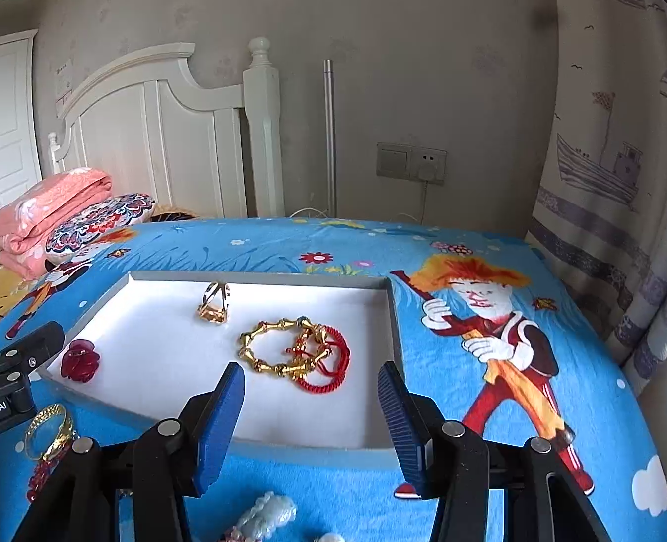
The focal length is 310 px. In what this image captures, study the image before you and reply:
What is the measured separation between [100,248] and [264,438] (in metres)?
0.48

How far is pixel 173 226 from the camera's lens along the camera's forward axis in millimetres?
483

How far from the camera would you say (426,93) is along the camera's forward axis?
635 millimetres

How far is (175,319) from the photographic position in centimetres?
27.1

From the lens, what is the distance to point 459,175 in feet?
2.30

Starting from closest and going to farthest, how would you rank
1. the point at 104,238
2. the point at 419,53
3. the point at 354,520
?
1. the point at 354,520
2. the point at 104,238
3. the point at 419,53

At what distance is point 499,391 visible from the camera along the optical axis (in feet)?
0.67

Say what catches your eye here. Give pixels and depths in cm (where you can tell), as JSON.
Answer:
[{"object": "knobbly gold link bracelet", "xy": [277, 351]}, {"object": "gold ring", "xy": [214, 304]}, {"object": "shallow white-lined tray", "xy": [388, 354]}, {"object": "glossy red petal brooch", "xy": [81, 360], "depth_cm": 18.9}, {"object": "red braided cord bracelet", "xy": [334, 358]}, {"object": "blue cartoon-print cloth", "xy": [458, 274], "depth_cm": 35.8}]

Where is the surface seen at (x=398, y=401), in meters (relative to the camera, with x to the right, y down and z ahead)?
(0.022, 0.042, 0.091)

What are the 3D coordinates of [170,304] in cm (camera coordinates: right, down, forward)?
(-17.1, 3.3, 29.0)

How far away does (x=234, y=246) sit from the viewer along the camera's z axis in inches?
16.75

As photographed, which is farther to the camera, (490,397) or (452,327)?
(452,327)

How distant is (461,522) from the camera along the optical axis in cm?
4.1

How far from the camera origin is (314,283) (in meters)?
0.29

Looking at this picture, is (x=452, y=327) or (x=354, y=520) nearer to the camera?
(x=354, y=520)

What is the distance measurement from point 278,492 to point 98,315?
252 mm

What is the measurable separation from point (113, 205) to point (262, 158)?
482 mm

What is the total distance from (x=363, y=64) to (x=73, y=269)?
30.48 inches
